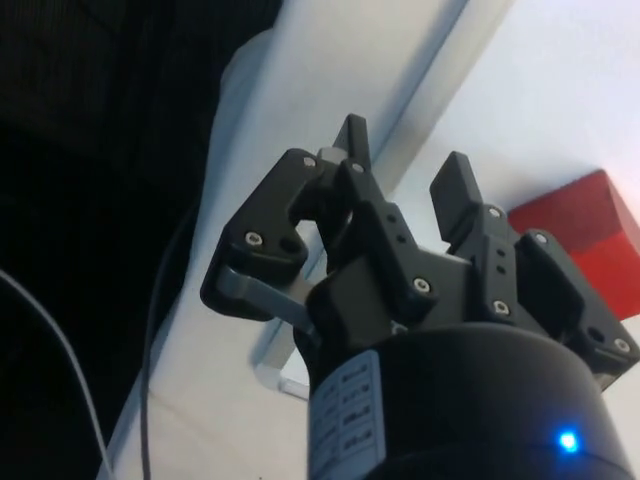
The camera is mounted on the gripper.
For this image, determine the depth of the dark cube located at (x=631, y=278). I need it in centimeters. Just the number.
Dark cube not visible

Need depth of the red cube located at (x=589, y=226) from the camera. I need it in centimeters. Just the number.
26.7

